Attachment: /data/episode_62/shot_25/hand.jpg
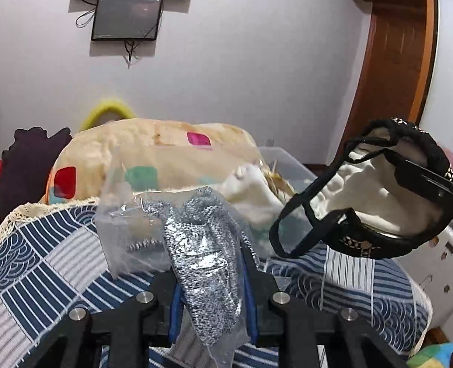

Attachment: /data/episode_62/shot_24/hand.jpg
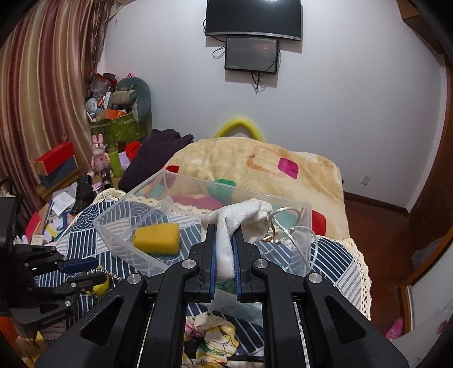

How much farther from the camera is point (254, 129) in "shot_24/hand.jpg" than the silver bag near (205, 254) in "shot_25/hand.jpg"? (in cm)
125.9 cm.

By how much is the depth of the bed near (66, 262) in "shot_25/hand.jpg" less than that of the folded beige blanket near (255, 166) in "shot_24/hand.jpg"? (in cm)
42.2 cm.

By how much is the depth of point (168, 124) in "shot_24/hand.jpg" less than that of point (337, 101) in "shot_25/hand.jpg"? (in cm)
40.1 cm.

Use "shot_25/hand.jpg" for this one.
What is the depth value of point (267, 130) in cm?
185.3 cm.

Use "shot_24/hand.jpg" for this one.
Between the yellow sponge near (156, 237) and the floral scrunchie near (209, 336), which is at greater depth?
The yellow sponge.

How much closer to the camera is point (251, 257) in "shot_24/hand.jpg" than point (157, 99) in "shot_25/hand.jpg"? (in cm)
128.2 cm.

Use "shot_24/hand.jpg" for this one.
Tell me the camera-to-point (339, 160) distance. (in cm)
126.3 cm.

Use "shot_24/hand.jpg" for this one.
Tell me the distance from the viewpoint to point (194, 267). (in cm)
7.4 cm.

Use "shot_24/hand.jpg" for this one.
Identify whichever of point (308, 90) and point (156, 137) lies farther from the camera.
Point (308, 90).

